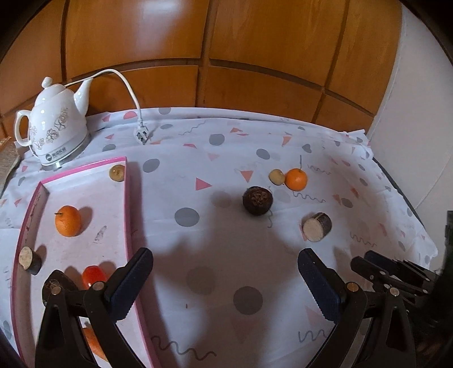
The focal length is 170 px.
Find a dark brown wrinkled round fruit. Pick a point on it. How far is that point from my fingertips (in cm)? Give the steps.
Where the fingertips would meet: pixel (224, 242), depth ≈ 13.1 cm
Dark brown wrinkled round fruit: pixel (257, 198), depth ≈ 22.9 cm
Ahead = object depth - fingertip depth = 22.9 - 13.1 = 9.8 cm
Right of the fingertips ≈ 4.3 cm
Down from the fingertips ≈ -3.3 cm
Total distance = sqrt(ahead^2 + right^2 + down^2) = sqrt(9.8^2 + 4.3^2 + (-3.3)^2) = 11.2 cm
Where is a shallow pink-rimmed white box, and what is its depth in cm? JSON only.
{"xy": [87, 188], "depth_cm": 21.1}
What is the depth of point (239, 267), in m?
0.179
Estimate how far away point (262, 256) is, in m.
0.192
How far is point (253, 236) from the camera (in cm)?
21.0
